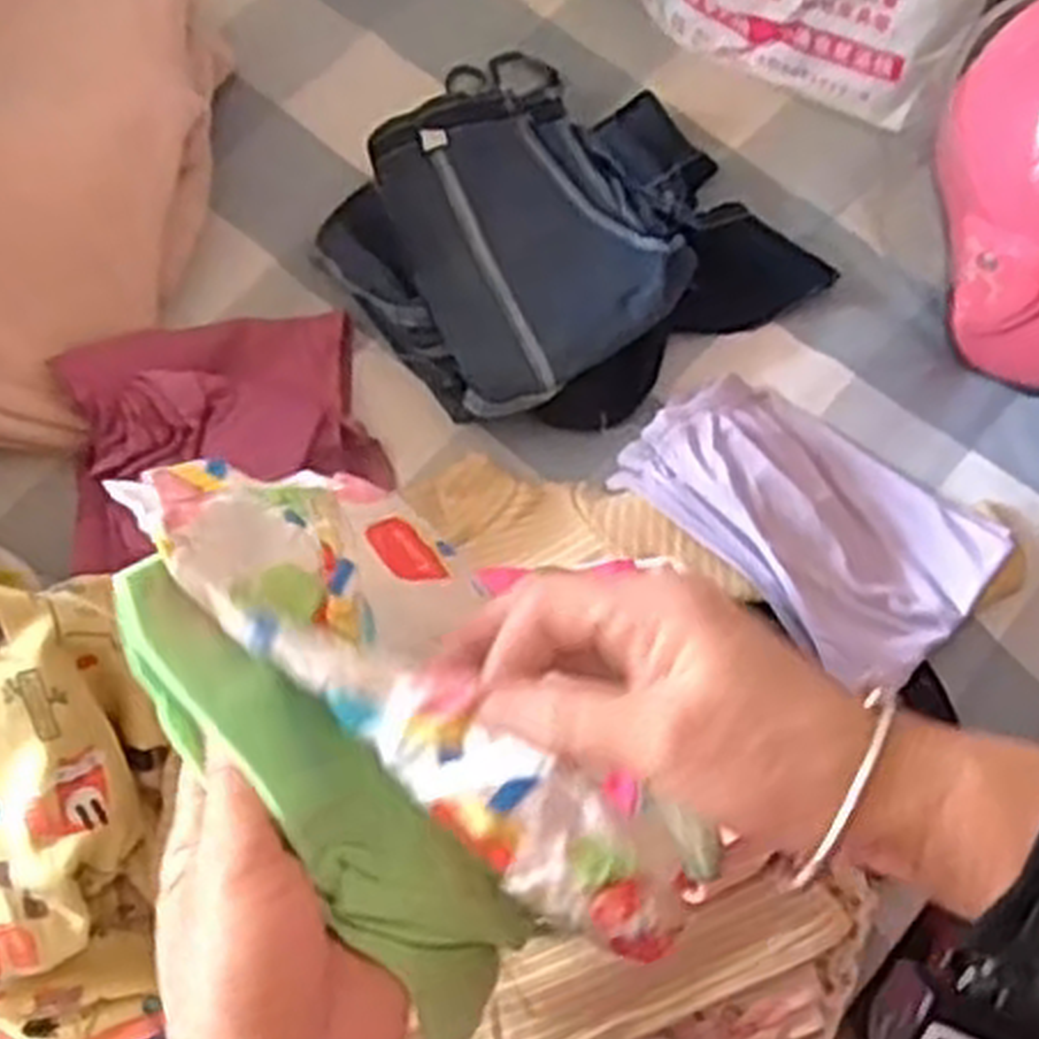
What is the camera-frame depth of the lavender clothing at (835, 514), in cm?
86.3
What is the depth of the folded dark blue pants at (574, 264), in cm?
94.9
